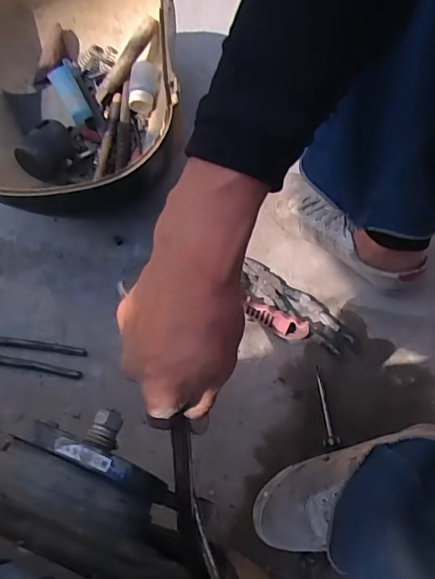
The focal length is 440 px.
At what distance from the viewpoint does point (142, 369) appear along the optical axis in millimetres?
279

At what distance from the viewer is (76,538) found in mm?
249

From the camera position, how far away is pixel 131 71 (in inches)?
27.79

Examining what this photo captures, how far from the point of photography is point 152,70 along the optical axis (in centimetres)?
71.3

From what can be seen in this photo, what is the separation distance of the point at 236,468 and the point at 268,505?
69 mm

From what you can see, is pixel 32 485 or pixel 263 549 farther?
pixel 263 549

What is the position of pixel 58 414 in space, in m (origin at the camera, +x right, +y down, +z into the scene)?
(-0.209, 0.165, 0.584)

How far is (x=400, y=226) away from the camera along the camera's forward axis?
1.800ft

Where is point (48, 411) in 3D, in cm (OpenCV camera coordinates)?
(-22.3, 16.2, 58.6)

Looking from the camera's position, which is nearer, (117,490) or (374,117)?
(117,490)

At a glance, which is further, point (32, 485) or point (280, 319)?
point (280, 319)

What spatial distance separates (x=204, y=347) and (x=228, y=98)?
143 millimetres

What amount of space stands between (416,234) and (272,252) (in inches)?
8.33

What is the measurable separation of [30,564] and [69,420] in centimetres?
43.2

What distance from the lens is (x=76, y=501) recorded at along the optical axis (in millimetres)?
282

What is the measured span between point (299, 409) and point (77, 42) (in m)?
0.699

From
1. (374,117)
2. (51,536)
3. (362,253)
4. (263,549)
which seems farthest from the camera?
(362,253)

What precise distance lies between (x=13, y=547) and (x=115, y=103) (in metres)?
0.678

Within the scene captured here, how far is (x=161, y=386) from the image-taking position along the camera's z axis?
0.904 feet

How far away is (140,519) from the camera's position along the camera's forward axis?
30.7cm

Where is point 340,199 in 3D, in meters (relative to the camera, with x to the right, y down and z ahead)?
(0.148, -0.109, 0.535)

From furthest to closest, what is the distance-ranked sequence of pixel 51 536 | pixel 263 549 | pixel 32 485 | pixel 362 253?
pixel 362 253
pixel 263 549
pixel 32 485
pixel 51 536

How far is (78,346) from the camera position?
2.024 ft
